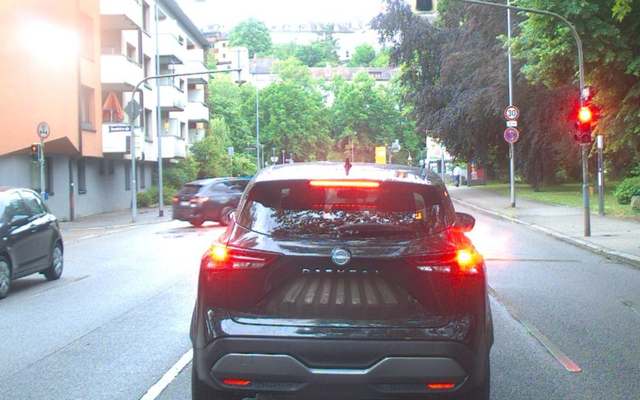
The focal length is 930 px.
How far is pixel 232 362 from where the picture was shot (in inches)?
202

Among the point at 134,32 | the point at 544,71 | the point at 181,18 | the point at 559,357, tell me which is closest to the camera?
the point at 559,357

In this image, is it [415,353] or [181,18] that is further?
[181,18]

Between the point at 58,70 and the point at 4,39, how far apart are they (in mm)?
2147

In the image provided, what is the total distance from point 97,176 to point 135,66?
5.11 m

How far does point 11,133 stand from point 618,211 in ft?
70.5

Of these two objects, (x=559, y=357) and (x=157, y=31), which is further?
(x=157, y=31)

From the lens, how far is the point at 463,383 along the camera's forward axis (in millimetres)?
5028

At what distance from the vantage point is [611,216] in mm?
28875

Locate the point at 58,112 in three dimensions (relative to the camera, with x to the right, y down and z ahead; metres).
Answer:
(-9.42, -3.02, 34.09)

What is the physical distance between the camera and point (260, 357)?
202 inches

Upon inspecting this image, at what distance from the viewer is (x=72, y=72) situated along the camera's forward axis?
3469 centimetres

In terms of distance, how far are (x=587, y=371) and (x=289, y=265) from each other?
3.38 meters

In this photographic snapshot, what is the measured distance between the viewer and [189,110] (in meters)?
65.9

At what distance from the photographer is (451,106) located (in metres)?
55.7

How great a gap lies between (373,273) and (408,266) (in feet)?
0.88

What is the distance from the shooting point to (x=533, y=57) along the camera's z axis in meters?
35.3

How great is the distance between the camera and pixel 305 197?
5.22m

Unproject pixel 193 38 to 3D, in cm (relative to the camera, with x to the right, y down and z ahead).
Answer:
(-935, -1149, 6931)

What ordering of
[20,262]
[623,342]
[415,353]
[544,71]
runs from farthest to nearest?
[544,71] > [20,262] > [623,342] > [415,353]

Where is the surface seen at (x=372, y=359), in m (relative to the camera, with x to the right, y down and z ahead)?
(0.29, 0.83, 5.09)

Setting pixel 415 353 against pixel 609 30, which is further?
pixel 609 30

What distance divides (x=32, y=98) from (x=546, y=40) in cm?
1842
